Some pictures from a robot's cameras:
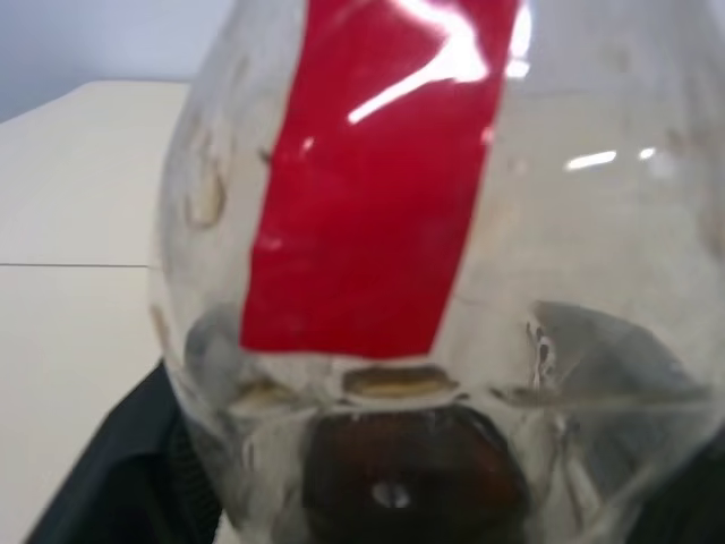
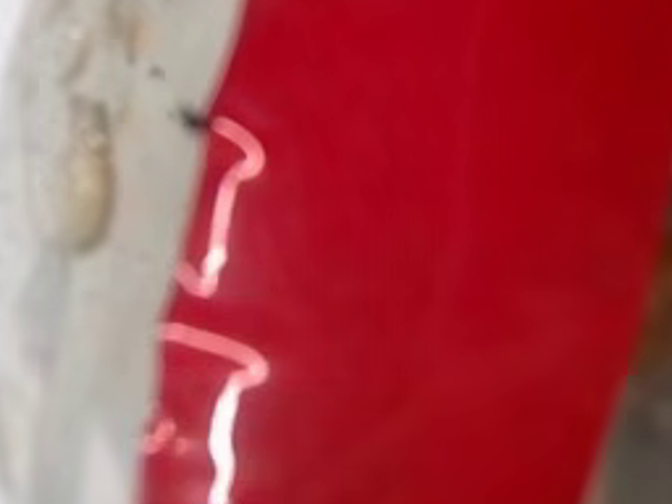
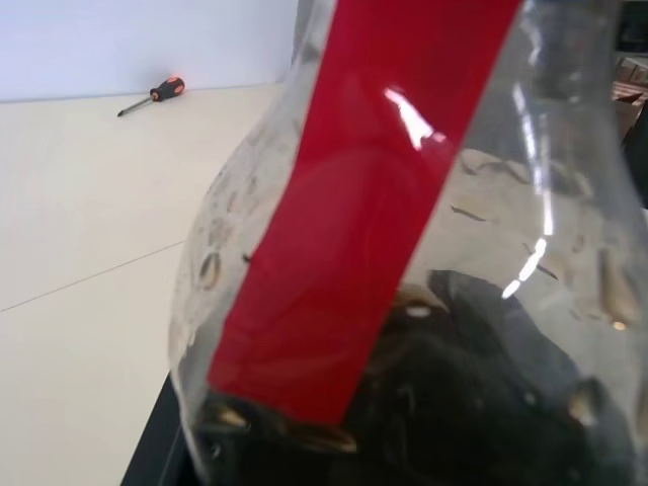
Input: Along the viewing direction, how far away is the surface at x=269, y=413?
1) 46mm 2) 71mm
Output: 2
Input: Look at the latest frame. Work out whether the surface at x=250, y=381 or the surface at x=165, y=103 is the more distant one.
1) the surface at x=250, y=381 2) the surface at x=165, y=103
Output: 2
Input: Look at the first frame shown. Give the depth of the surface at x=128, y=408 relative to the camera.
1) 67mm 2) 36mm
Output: 1
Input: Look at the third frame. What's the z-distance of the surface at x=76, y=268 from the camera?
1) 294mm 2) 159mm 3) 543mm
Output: 1
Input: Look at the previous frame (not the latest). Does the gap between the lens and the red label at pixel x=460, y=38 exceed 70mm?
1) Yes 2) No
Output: 1
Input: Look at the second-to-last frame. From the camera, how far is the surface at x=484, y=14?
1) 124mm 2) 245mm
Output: 1
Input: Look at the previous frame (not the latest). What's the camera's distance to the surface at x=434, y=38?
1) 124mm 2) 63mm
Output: 1
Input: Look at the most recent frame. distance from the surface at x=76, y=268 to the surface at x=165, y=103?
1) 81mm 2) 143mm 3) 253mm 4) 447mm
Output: 4
